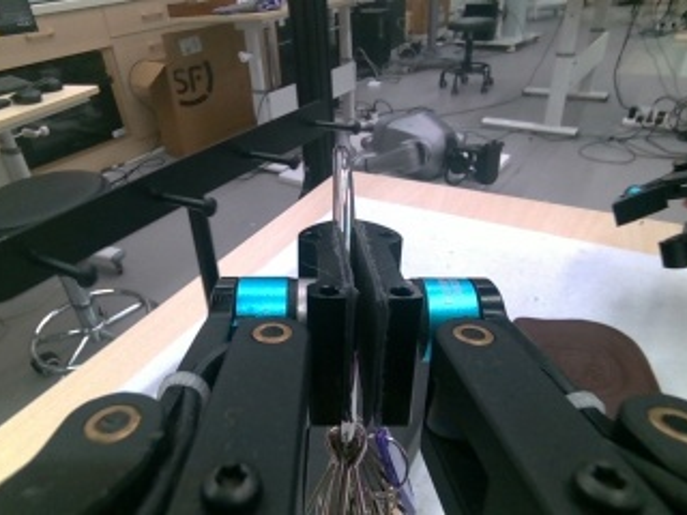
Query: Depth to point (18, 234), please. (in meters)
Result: I'd estimate 0.177 m.
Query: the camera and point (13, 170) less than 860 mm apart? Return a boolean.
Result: False
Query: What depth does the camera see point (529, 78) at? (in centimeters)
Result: The depth is 331.5 cm.
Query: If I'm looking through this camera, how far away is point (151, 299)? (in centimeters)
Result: I'd estimate 147.4 cm.
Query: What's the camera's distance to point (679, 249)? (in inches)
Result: Maybe 13.2 in.
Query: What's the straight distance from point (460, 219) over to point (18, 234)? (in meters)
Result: Close to 0.468 m.
